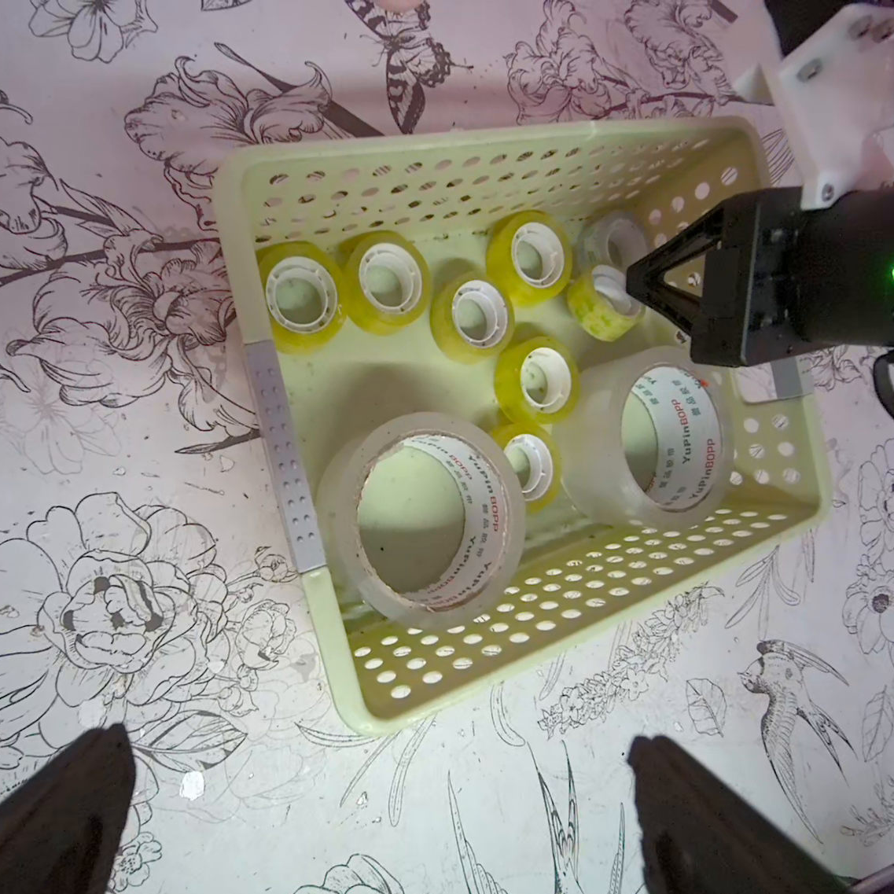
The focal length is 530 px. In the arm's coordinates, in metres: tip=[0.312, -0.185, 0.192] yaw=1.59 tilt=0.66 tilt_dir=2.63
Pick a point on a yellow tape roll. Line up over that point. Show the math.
Yellow tape roll: pixel (527, 244)
Where the gripper would land: (247, 603)
Error right in the image ≈ 0.154 m
Error up in the image ≈ 0.189 m
Image right, in the arm's axes = (cos(yaw), sin(yaw)) = (cos(1.59), sin(1.59)) = (-0.019, 1.000)
Image up, in the arm's axes = (-sin(yaw), cos(yaw)) = (-1.000, -0.019)
Move = error right * image right + error up * image up = 0.154 * (-0.019, 1.000) + 0.189 * (-1.000, -0.019) = (-0.192, 0.150) m
Target = tip + move = (0.312, -0.185) + (-0.192, 0.150) = (0.120, -0.035) m
Length of the move = sqrt((-0.192)^2 + 0.150^2) = 0.244 m
Lined up before moving (within 0.02 m)? 0.244 >= 0.02, so no
